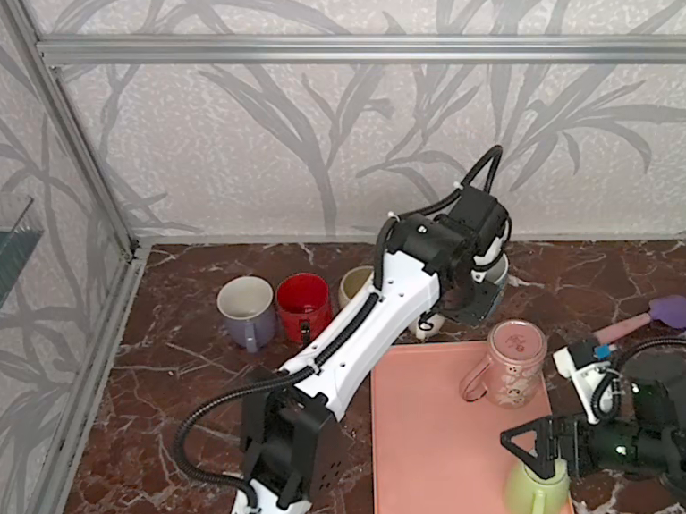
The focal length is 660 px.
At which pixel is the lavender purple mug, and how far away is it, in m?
(246, 302), 1.061 m
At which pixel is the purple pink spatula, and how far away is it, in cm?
(676, 311), 114.0 cm
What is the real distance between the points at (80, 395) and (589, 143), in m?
0.953
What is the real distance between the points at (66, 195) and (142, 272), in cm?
18.7
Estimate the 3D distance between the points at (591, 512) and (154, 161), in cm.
90.7
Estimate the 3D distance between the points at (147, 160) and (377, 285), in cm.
68.4
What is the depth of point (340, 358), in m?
0.612
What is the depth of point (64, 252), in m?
1.090
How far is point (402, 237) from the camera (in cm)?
69.0
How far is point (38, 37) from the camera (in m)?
0.945
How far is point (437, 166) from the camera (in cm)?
116.8
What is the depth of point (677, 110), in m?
1.077
